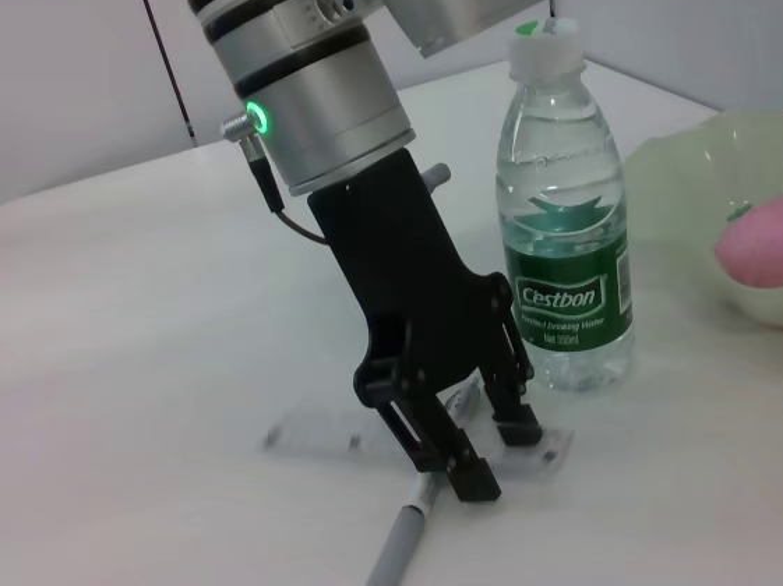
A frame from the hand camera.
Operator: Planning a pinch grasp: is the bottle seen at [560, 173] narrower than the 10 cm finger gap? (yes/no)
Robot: yes
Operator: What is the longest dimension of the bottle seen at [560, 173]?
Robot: 18.0 cm
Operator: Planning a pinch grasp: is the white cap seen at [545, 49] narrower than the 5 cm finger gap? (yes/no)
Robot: yes
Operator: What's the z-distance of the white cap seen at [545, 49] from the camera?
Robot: 34.9 cm
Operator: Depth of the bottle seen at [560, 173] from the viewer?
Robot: 37.0 cm
